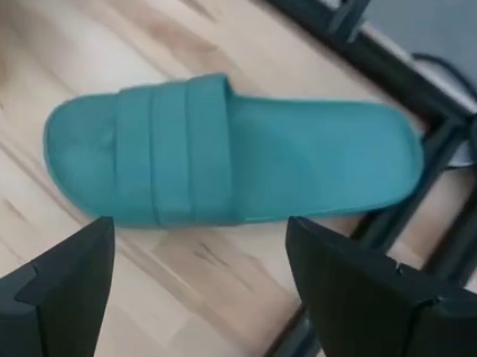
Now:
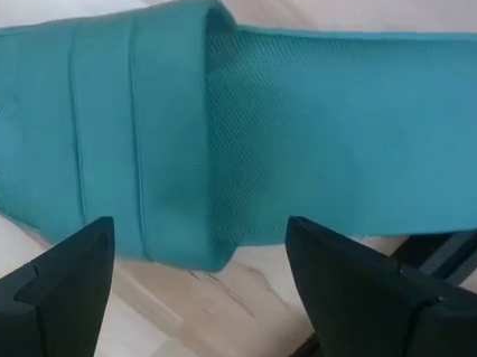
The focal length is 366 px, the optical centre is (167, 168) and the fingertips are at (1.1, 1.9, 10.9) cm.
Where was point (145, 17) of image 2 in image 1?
[192, 84]
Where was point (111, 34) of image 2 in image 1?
[174, 94]
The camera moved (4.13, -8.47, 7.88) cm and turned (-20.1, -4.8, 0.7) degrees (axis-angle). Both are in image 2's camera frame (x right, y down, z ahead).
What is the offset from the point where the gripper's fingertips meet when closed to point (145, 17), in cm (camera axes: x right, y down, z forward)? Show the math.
Match in image 1: (192, 84)
Lens distortion: small
With the camera's turn undone = (192, 84) rotated by (20.1, 4.8, -0.7) degrees = (228, -72)
Shift in y = -72 - 17 = -89 px
Pixels from centre = -72 - 168 = -240 px
Depth = (focal length * move down - pixels from centre * move ahead) / shift = (366 * (-8.47) - (-240) * 7.88) / (-89) = (-3100.02 - (-1891.2)) / (-89) = -1208.82 / (-89) = 13.6 cm
Right of the camera = (x - centre x) * depth / focal length = (145 - 167) * 13.6 / 366 = -0.8 cm
Down from the camera = (y - centre y) * depth / focal length = (17 - 168) * 13.6 / 366 = -5.6 cm
Offset = (right, down, depth) - fingertips = (-0.8, -5.6, 13.6) - (1.1, 1.9, 10.9) = (-1.9, -7.5, 2.7) cm
Between the fingers? no
